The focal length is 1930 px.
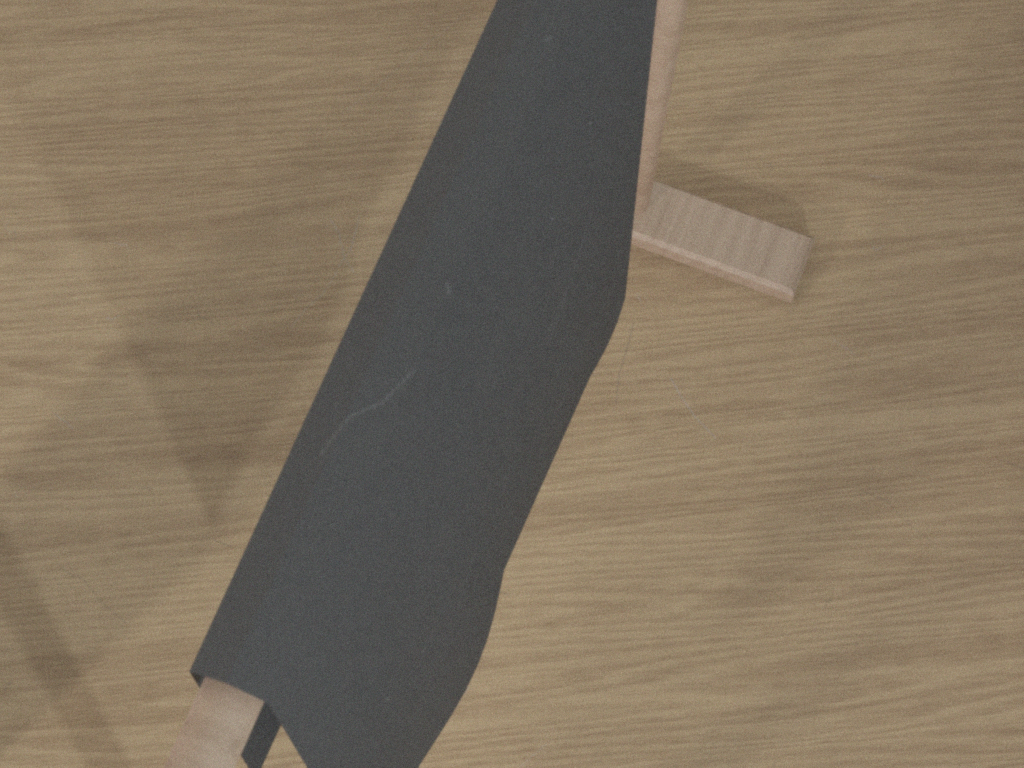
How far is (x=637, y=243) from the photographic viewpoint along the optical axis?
85.7 cm

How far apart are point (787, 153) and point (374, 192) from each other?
0.188 meters

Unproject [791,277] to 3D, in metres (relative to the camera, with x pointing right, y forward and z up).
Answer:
(0.122, 0.845, 0.047)

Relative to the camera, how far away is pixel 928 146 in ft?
2.890

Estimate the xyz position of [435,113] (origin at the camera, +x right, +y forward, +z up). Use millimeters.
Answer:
(-35, 883, 123)

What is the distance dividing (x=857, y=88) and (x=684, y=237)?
0.383 feet

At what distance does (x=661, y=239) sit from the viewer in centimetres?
85.0

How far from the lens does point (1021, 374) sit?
0.844m

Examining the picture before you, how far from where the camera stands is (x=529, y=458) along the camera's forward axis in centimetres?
65.3

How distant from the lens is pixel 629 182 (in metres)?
0.635

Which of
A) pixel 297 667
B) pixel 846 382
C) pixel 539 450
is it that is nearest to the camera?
pixel 297 667

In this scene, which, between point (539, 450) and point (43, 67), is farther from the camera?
point (43, 67)

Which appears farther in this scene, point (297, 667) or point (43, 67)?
point (43, 67)

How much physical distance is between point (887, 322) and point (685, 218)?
0.328 ft

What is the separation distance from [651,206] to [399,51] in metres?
0.141

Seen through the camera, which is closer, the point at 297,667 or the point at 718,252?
the point at 297,667

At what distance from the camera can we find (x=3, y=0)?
899mm

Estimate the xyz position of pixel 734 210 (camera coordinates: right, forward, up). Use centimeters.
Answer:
(9.8, 85.5, 7.7)

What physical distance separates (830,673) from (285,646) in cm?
45.7

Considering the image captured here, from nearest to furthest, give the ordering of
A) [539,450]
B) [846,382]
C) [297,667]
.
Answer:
[297,667] < [539,450] < [846,382]

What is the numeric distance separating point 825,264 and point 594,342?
0.190 meters

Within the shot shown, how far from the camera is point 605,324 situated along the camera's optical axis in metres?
0.720

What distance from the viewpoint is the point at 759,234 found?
852 mm
